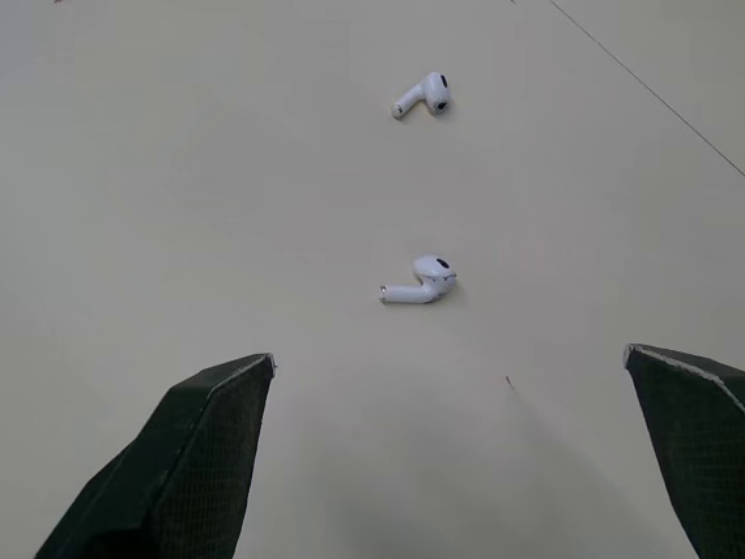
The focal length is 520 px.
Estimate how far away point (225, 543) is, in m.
0.076
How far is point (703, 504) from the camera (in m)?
0.077
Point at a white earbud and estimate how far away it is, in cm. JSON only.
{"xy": [437, 277], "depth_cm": 18.8}
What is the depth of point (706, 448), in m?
0.076
